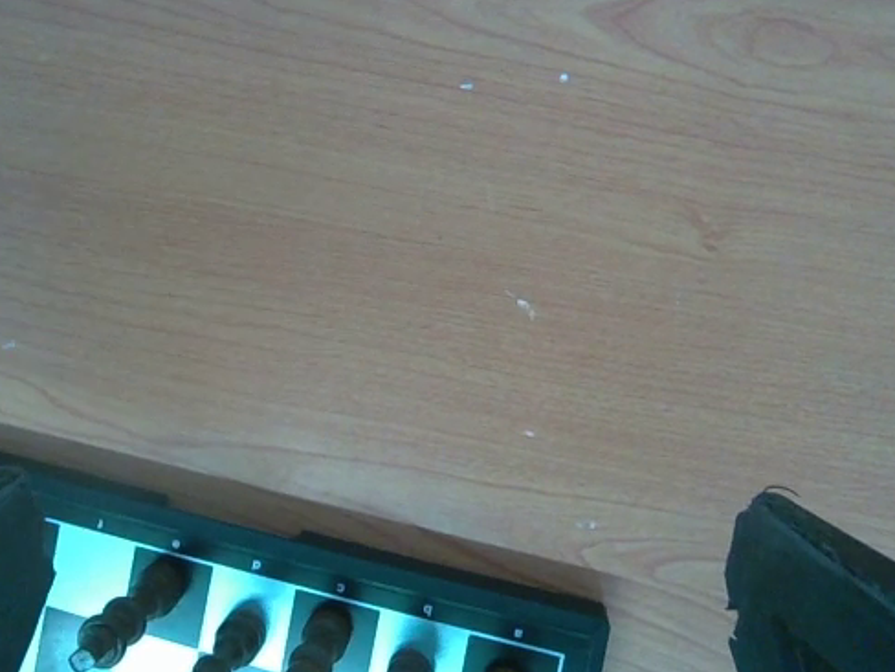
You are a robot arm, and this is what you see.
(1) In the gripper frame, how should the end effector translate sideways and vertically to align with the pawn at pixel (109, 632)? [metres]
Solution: 0.088 metres left, 0.126 metres down
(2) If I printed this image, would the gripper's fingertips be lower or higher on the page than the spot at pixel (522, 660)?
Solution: higher
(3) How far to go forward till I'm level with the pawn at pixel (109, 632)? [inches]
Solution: 3.0 inches
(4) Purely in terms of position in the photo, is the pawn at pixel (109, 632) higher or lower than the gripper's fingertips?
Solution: lower
